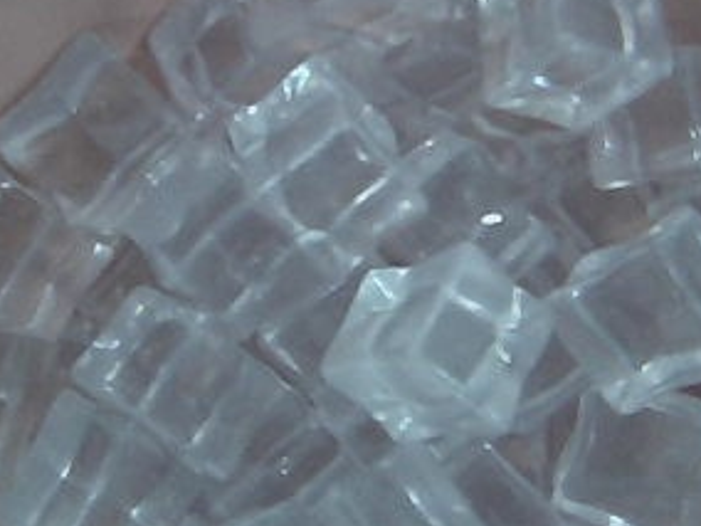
Measure the straight-line distance from the point at (8, 361) to the point at (497, 327). Use a full sentence. The actual distance between the point at (8, 361) and the point at (497, 327) is close to 0.083 m.
Checking: how far is the point at (445, 453) from the point at (75, 277)? Use a full sentence. The straight-line distance between the point at (445, 453) and the point at (75, 277) is 0.071 m.
Give me the depth of the point at (87, 253). Use a full sentence. Relative to the camera, the point at (87, 253) sits at a depth of 0.196 m.
